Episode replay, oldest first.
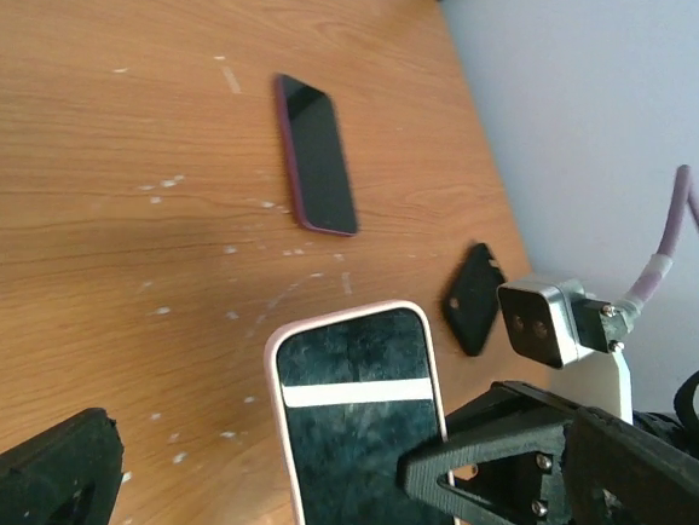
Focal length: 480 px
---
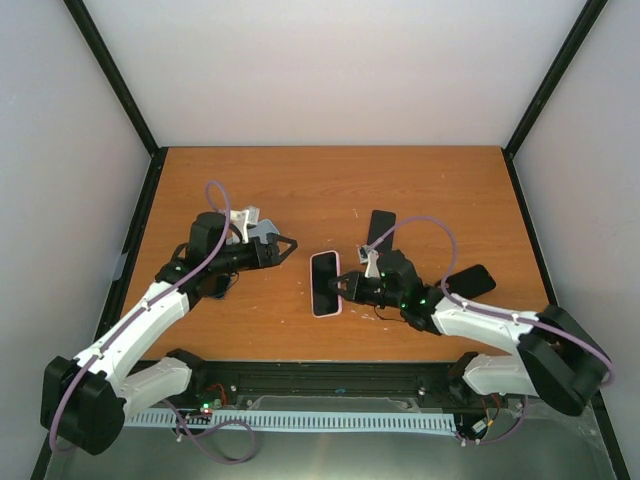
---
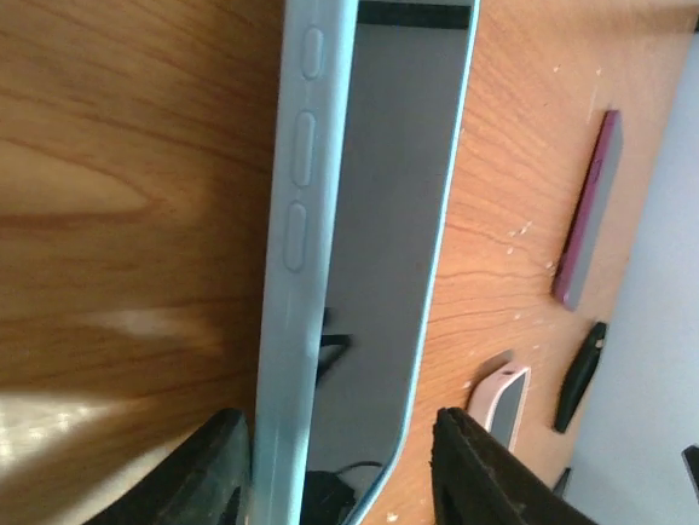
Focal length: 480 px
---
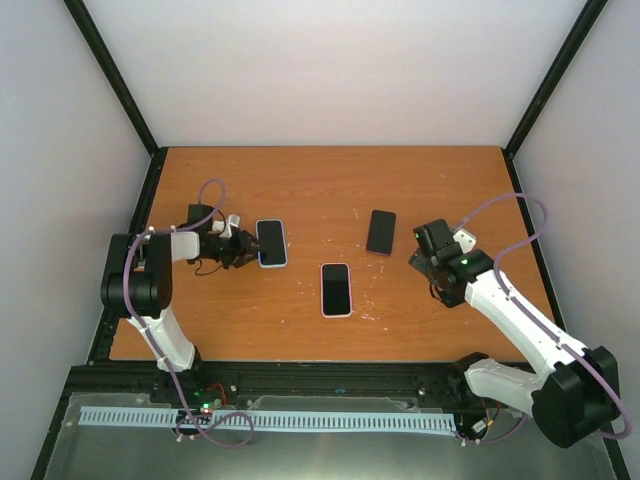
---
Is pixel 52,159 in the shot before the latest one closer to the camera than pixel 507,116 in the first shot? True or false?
True
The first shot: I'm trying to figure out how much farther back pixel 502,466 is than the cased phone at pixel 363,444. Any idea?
3.1 cm
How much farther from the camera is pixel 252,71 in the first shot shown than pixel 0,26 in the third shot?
33.9 cm
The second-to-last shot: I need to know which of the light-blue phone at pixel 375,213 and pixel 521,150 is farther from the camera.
Pixel 521,150
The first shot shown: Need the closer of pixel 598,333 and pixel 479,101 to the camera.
Pixel 598,333
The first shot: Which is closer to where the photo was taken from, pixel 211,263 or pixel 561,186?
Pixel 211,263
